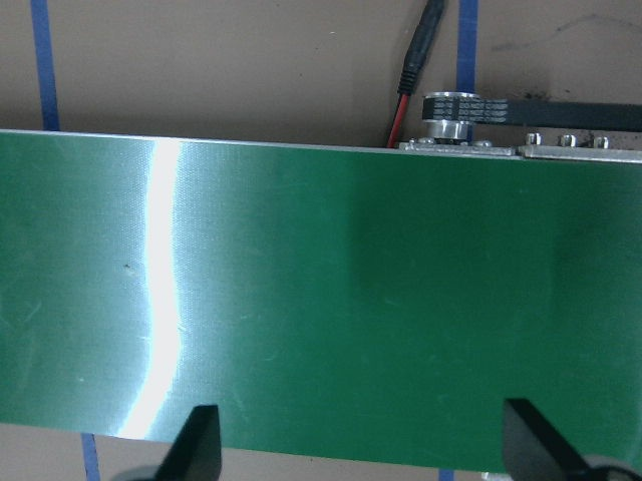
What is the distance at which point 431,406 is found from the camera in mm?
223

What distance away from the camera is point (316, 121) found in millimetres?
267

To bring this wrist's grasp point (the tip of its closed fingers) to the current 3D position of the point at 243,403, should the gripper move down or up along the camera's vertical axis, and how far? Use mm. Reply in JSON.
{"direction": "down", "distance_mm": 22}

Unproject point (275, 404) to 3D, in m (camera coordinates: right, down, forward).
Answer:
(-0.026, 0.083, 0.229)

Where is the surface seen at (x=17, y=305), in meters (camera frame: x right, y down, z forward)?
(-0.155, 0.034, 0.230)

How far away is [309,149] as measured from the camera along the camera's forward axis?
20.5cm

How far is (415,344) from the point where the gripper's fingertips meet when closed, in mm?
67

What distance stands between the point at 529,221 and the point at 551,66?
0.106 metres

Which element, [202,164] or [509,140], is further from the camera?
[509,140]

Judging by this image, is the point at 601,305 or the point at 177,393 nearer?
the point at 601,305

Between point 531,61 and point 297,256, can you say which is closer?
point 297,256

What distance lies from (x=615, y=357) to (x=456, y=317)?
0.075 m

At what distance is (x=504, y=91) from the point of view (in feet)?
0.845

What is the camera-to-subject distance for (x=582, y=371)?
8.45 inches

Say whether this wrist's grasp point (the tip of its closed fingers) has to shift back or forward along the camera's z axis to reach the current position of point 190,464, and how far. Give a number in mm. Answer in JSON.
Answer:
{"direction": "back", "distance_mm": 47}

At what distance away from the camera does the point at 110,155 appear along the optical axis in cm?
21.3

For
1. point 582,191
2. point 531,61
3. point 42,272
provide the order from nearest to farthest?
point 582,191 < point 42,272 < point 531,61

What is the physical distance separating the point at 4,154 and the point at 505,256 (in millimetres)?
236

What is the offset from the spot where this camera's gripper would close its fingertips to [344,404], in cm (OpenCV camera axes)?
(-0.2, 2.2, 6.7)

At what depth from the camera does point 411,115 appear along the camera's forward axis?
0.262 meters

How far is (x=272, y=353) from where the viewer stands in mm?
225

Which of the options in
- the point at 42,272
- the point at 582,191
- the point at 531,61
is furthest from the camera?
the point at 531,61

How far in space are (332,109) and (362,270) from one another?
103 mm

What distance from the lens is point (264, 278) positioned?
21.8 centimetres

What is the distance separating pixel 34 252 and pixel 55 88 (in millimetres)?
109

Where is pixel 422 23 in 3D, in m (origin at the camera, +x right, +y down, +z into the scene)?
(0.051, -0.114, 0.247)

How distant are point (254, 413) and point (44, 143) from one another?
0.163m
